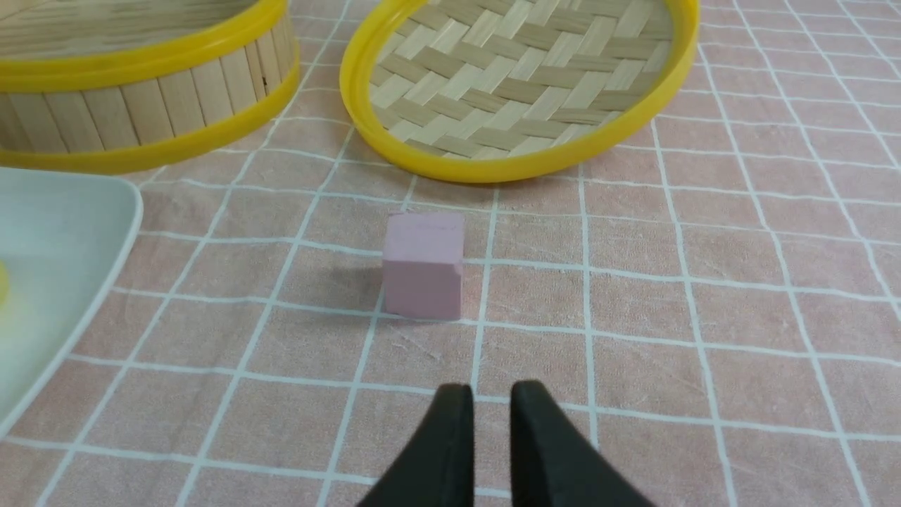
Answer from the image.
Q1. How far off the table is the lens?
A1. 0.217 meters

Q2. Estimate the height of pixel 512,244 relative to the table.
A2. 0.000 meters

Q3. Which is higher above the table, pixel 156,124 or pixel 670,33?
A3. Pixel 670,33

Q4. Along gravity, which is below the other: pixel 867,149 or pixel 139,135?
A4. Pixel 867,149

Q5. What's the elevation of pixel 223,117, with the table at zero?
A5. 0.016 meters

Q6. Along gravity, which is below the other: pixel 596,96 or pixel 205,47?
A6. Pixel 596,96

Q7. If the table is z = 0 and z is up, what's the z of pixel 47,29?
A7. 0.032 meters

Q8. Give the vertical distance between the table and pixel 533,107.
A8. 0.017 meters

